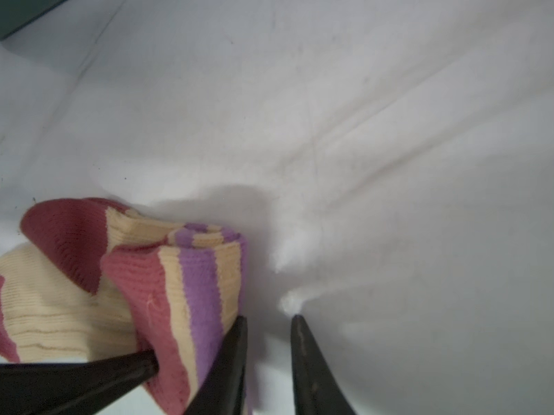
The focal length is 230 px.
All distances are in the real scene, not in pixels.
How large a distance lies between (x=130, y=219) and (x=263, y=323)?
79 mm

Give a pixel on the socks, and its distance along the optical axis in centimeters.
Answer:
[165, 287], 8.0 centimeters

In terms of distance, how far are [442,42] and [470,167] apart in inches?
1.39

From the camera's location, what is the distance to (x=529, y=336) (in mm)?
73

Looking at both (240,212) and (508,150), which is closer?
(508,150)

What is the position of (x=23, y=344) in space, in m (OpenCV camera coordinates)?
(-0.185, 0.093, 0.165)

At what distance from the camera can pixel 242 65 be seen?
89mm

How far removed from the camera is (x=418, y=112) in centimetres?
7.2

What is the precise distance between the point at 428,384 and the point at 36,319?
229 millimetres

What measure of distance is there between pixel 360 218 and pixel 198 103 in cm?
8.0

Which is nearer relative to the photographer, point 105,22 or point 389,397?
point 389,397

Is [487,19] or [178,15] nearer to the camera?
[487,19]

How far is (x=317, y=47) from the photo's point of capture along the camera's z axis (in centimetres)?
7.9

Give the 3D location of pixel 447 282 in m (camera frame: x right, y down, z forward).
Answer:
(0.055, 0.022, 0.078)

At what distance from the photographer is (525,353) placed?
7.4 centimetres

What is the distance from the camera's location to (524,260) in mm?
70

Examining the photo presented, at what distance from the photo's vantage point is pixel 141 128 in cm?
11.3

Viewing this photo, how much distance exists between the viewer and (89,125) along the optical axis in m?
0.127
